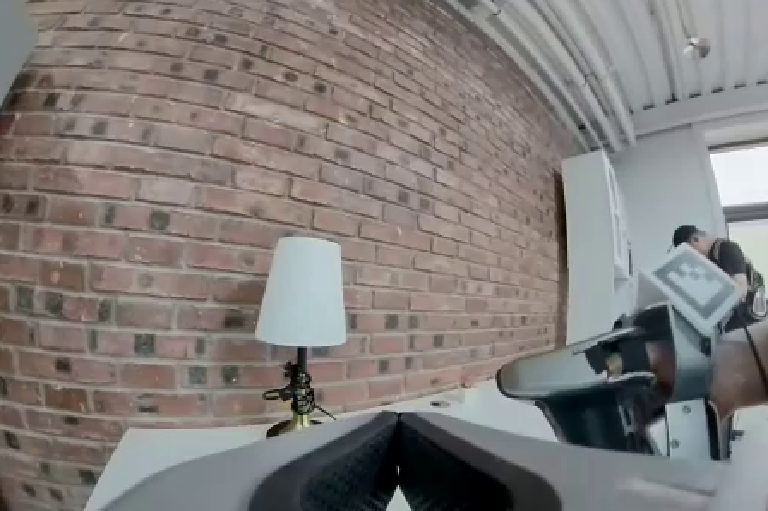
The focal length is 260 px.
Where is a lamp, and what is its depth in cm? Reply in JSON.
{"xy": [302, 314], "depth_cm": 38.4}
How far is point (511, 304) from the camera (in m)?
1.054
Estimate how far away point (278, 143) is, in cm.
50.4
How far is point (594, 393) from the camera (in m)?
0.141
